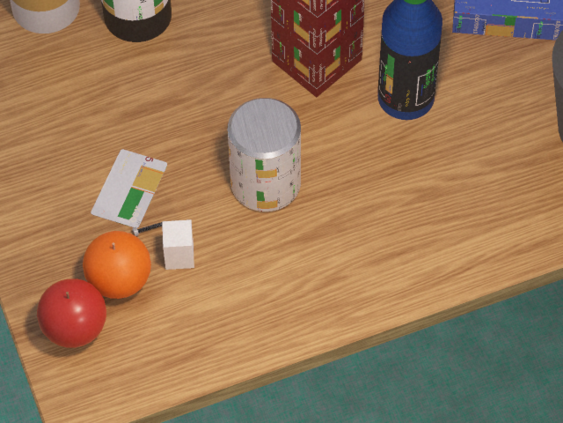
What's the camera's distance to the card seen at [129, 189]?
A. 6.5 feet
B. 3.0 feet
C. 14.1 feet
A.
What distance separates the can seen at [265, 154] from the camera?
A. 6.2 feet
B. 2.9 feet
A.
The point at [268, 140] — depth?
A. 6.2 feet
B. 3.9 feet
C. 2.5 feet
A.
